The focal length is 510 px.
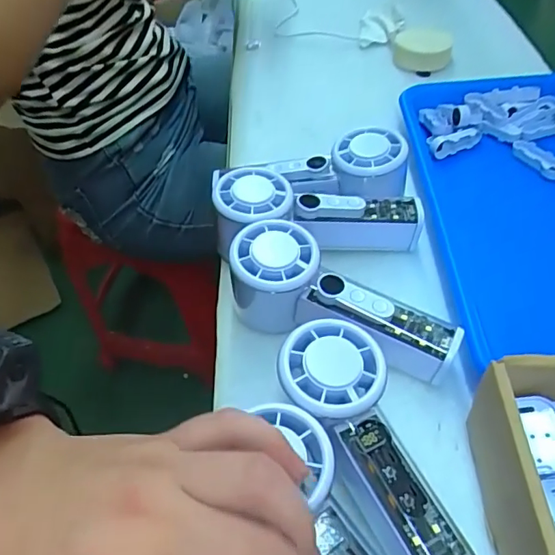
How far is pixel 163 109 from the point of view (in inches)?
29.10

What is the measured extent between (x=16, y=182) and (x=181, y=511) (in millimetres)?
1205

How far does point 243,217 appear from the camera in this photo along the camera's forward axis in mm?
346

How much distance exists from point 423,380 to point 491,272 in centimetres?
24.5

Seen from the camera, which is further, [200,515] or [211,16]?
[211,16]

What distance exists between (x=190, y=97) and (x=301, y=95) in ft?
0.662

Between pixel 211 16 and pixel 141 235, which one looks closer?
pixel 141 235

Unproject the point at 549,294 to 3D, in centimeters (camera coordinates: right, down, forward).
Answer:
(26.6, 1.6, 50.4)

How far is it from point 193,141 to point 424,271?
1.713ft

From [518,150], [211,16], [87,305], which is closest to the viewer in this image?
[518,150]

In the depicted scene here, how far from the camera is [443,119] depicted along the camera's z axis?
1.568 feet

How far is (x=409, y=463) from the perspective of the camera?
25.8 centimetres

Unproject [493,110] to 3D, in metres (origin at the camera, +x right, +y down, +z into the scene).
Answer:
(0.201, -0.156, 0.480)

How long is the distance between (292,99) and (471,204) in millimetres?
364

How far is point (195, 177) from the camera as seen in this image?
0.770 meters

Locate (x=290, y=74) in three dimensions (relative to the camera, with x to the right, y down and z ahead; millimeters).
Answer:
(18, -278, 704)

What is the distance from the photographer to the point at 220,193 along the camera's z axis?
14.41 inches

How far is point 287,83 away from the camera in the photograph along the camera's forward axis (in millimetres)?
722

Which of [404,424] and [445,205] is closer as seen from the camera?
[404,424]

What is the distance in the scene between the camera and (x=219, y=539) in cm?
18.6

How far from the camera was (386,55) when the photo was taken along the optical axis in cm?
63.1

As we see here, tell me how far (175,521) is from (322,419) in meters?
0.097

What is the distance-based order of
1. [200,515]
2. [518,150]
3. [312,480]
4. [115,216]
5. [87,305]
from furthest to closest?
1. [87,305]
2. [115,216]
3. [518,150]
4. [312,480]
5. [200,515]
